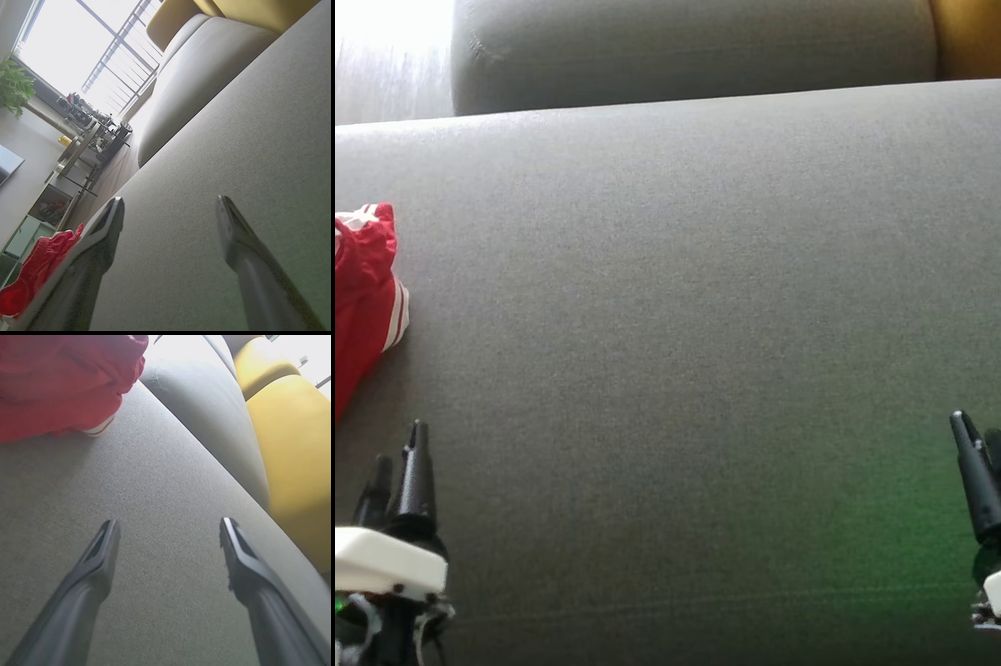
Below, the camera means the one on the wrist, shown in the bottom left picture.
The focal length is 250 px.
What depth does the camera see the point at (136,579) at?
=> About 21.3 cm
Identify whichever of the point at (146,392) and the point at (239,394) lies farther from the camera.
=> The point at (239,394)
Camera distance of the point at (210,448)?
=> About 70.1 cm
Depth to the point at (236,340), please.
=> About 249.8 cm
If you measured straight from the point at (288,432) to the point at (210,448) with a ruler, what would you get?
=> About 58.3 cm
Can you tell how far the point at (217,423) is from the camera?
=> About 71.3 cm
